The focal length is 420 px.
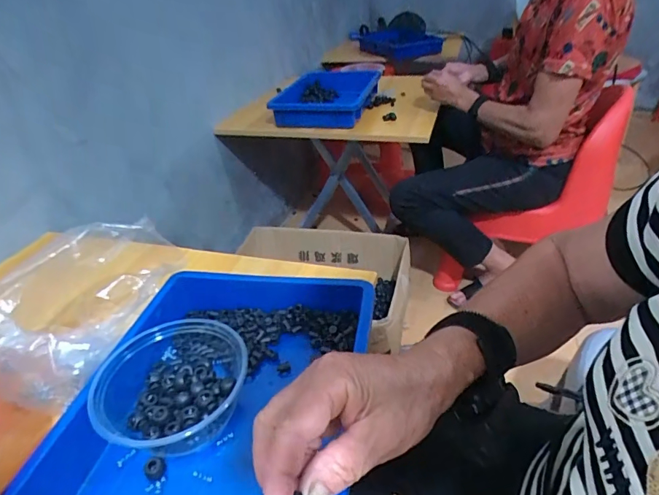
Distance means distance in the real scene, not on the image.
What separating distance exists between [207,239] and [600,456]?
4.051ft

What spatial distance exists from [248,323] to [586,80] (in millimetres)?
815

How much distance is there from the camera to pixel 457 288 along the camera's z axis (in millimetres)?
1293

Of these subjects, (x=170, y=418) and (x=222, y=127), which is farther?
(x=222, y=127)

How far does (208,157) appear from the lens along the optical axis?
1.25 metres

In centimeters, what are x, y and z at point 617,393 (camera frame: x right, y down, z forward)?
(15.0, 7.6, 21.7)

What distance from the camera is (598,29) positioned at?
2.568 feet

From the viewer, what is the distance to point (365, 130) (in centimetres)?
107.7

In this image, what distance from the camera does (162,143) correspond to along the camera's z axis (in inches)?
47.69

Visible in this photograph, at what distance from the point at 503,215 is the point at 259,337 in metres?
0.83

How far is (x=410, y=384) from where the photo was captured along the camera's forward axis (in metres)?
0.24

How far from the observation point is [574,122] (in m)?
0.97

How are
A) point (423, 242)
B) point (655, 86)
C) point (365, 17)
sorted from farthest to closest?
point (655, 86) → point (365, 17) → point (423, 242)

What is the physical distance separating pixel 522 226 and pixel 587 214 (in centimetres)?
16.0

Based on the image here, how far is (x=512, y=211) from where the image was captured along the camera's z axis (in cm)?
107.0

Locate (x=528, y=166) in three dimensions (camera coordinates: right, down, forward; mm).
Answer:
(482, -197, 1013)

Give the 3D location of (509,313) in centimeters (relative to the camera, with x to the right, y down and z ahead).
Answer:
(13.5, 5.0, 31.4)

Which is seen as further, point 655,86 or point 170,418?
point 655,86

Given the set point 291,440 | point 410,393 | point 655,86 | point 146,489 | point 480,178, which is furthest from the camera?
point 655,86

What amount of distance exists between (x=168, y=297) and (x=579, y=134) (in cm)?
98.5

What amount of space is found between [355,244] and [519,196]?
44.2 centimetres

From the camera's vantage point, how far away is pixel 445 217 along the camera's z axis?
1.09 meters

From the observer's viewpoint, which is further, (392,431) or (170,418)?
(170,418)
